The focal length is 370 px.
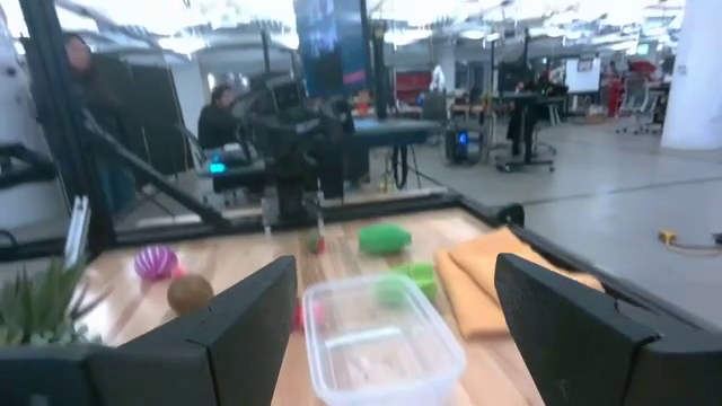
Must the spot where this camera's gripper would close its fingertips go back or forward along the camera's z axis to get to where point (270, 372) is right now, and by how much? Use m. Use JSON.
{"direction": "back", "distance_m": 0.025}

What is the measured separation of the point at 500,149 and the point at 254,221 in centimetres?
496.8

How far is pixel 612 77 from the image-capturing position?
17.582ft

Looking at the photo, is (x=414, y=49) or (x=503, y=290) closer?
(x=503, y=290)

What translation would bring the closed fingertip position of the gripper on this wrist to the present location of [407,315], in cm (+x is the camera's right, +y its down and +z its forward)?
(3.9, 10.0, 29.1)

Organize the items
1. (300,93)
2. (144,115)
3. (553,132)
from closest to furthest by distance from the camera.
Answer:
(300,93) < (144,115) < (553,132)

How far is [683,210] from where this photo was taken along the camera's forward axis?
3.136 meters

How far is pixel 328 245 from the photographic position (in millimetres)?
657

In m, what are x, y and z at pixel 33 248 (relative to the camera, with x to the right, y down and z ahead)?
(-0.614, 0.078, 0.677)

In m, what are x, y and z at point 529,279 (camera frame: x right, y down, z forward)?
(0.040, 0.017, 0.087)

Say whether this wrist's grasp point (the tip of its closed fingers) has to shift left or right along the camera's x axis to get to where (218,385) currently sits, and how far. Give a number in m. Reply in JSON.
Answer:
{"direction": "left", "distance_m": 0.035}

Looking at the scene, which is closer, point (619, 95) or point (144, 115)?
point (144, 115)

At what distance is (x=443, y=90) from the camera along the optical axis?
5.035m

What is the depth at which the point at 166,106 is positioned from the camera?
4.197m

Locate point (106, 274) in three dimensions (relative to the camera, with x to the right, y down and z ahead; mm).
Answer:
(-418, 111, 593)

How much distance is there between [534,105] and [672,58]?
2.526 metres

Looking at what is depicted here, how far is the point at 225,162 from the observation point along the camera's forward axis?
1.107 meters

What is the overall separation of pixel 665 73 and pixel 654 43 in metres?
0.464

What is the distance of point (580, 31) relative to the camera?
5134 mm

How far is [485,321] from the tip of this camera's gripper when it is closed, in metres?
0.323

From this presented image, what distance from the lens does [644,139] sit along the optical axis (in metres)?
5.493

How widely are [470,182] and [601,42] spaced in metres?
3.111

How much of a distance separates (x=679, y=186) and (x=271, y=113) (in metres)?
4.663

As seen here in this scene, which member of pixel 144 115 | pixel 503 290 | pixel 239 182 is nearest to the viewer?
pixel 503 290

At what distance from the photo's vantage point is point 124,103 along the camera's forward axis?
3.641 metres

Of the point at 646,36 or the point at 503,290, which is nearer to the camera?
the point at 503,290

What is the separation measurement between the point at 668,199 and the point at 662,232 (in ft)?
3.354
